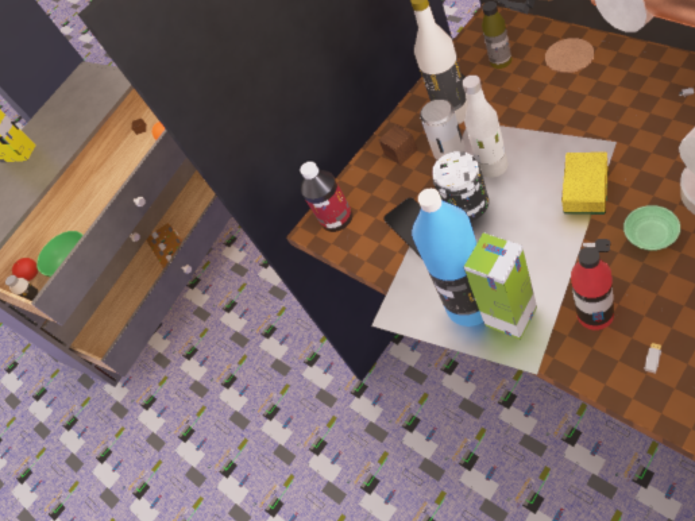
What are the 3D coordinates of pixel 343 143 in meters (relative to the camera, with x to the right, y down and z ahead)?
(-0.009, -0.282, 1.720)

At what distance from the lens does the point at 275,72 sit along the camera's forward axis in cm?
146.5

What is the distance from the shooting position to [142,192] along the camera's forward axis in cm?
209.7

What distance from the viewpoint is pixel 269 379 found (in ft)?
7.75

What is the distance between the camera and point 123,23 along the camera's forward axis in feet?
3.86

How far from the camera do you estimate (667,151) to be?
1275 millimetres

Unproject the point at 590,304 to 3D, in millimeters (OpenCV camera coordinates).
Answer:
(370, 67, 1077)

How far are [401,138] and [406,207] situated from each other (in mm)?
151

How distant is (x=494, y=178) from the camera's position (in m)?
1.37

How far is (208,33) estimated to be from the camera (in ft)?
4.28

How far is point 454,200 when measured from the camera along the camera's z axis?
127.9 centimetres

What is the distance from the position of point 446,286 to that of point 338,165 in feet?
2.29

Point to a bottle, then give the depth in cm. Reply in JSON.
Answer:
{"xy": [447, 255], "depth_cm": 104.4}

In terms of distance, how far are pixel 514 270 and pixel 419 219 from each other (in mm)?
163

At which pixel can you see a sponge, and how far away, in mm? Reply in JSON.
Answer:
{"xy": [585, 184], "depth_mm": 1249}
